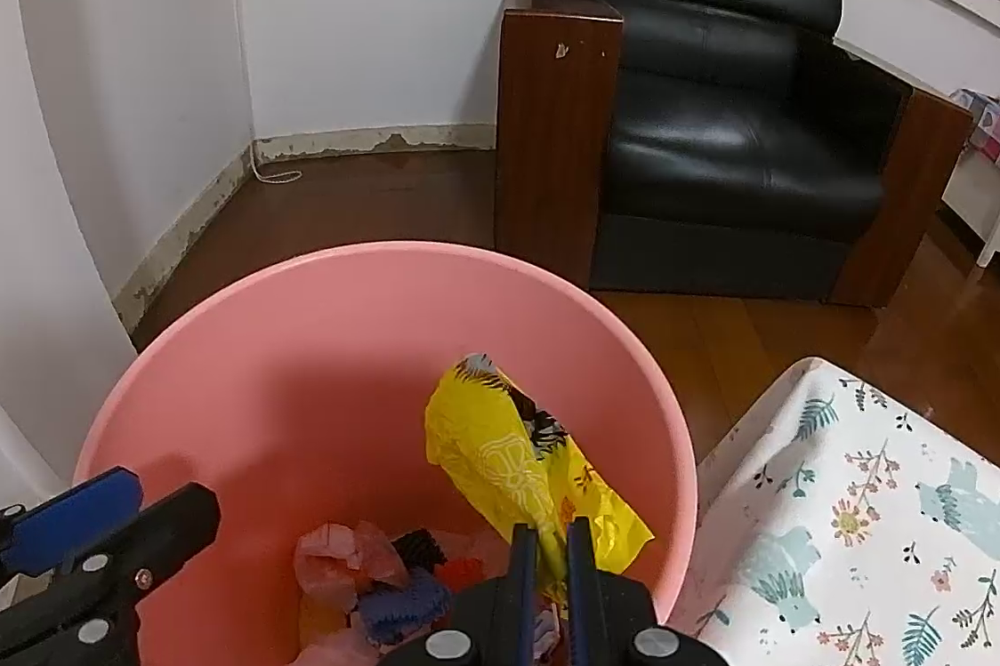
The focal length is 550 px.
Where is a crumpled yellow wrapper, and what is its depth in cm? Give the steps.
Position in the image: (511, 461)
Endpoints: (481, 517), (574, 440)
Apparent size = √((574 - 481)² + (517 - 440)²) = 121 px
Physical size ≈ 3.2 cm
Distance from the camera = focal length × physical size / apparent size = 550 × 3.2 / 121 = 14.5 cm
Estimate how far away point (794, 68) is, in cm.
106.7
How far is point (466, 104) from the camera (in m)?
1.46
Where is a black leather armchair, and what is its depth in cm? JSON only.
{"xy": [733, 105], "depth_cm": 99.8}
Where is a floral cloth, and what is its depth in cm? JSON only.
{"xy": [991, 567], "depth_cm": 18.0}
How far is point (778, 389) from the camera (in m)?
0.26
